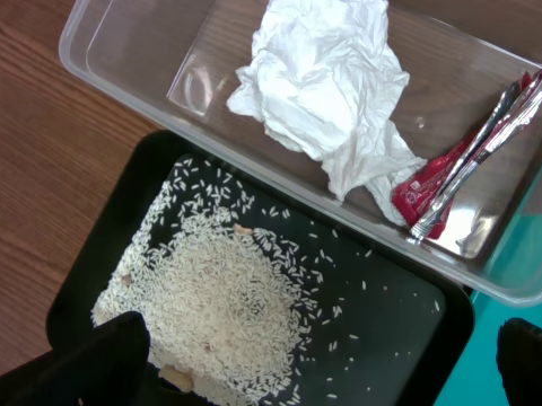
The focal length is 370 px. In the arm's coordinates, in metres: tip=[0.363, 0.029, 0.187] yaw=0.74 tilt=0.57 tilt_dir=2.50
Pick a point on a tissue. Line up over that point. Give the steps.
Tissue: at (325, 79)
Spot straight below the gripper: (352, 272)
Error right in the image ≈ -0.019 m
Error up in the image ≈ 0.141 m
Image right, in the arm's axes = (cos(yaw), sin(yaw)) = (cos(0.74), sin(0.74)) = (0.738, 0.674)
Image up, in the arm's axes = (-sin(yaw), cos(yaw)) = (-0.674, 0.738)
Move = error right * image right + error up * image up = -0.019 * (0.738, 0.674) + 0.141 * (-0.674, 0.738) = (-0.109, 0.091) m
Target = tip + move = (0.363, 0.029) + (-0.109, 0.091) = (0.254, 0.120) m
Length of the move = sqrt((-0.109)^2 + 0.091^2) = 0.142 m
Lined up already (within 0.02 m)? 0.142 >= 0.02, so no
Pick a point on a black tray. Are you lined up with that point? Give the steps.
Black tray: at (390, 316)
Spot straight below the gripper: (352, 272)
Error right in the image ≈ 0.029 m
Error up in the image ≈ -0.033 m
Image right, in the arm's axes = (cos(yaw), sin(yaw)) = (cos(0.74), sin(0.74)) = (0.738, 0.674)
Image up, in the arm's axes = (-sin(yaw), cos(yaw)) = (-0.674, 0.738)
Move = error right * image right + error up * image up = 0.029 * (0.738, 0.674) + (-0.033) * (-0.674, 0.738) = (0.044, -0.005) m
Target = tip + move = (0.363, 0.029) + (0.044, -0.005) = (0.407, 0.024) m
Length of the move = sqrt(0.044^2 + (-0.005)^2) = 0.044 m
Lined up (within 0.02 m)? 0.044 >= 0.02, so no
